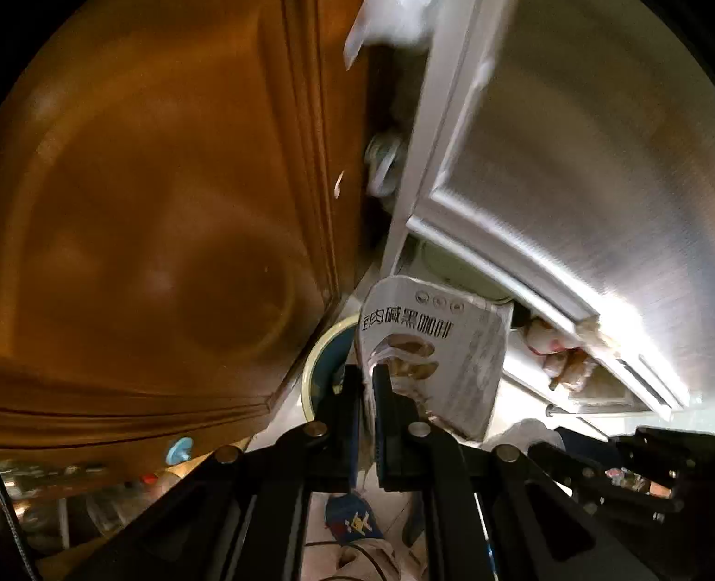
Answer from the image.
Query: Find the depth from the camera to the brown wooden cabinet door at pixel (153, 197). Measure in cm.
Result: 9.7cm.
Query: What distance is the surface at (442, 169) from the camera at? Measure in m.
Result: 0.232m.
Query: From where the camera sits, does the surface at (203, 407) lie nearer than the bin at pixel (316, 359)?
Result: Yes.
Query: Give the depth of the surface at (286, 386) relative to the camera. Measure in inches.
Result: 21.2in.
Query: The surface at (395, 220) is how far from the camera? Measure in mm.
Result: 328mm.
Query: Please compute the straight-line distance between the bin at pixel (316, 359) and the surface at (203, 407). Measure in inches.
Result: 7.8in.
